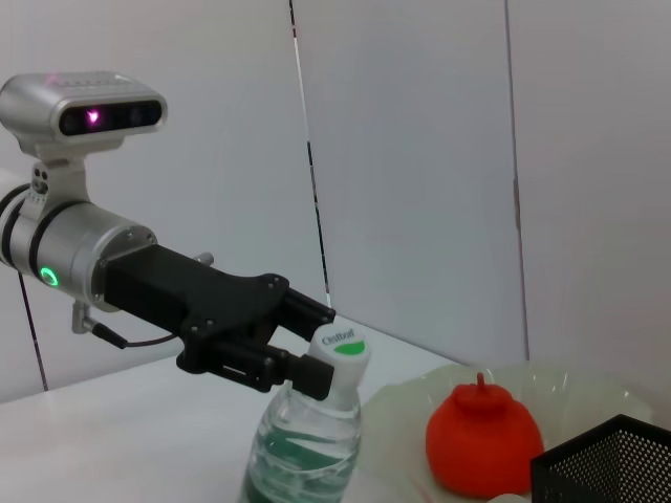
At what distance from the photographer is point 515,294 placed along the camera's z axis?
61.9cm

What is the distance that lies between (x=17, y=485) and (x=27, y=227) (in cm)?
31.8

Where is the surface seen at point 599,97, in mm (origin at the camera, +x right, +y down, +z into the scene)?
(197, -119, 492)

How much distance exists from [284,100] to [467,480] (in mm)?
610

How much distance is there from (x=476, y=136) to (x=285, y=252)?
1.298 ft

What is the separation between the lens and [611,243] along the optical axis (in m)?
0.511

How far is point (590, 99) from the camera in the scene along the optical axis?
499mm

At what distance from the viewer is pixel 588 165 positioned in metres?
0.514

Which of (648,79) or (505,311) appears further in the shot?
(505,311)

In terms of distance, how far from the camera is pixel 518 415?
464 mm

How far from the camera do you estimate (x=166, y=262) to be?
1.198 ft

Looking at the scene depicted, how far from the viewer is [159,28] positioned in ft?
2.661

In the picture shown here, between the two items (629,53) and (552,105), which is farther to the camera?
(552,105)

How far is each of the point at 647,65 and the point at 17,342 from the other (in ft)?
2.440

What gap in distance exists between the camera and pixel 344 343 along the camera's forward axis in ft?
1.142

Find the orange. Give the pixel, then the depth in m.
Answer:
(481,434), 0.456 m

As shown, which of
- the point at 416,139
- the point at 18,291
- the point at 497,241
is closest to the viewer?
the point at 497,241

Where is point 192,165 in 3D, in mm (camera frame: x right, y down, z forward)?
(-201, -118, 854)
